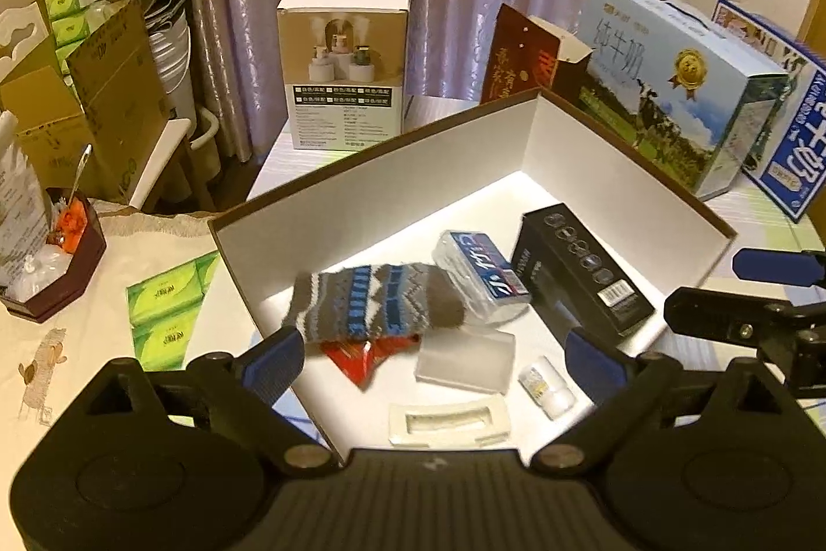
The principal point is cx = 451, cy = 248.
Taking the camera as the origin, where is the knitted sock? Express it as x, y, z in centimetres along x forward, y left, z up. (31.6, 3.4, -5.4)
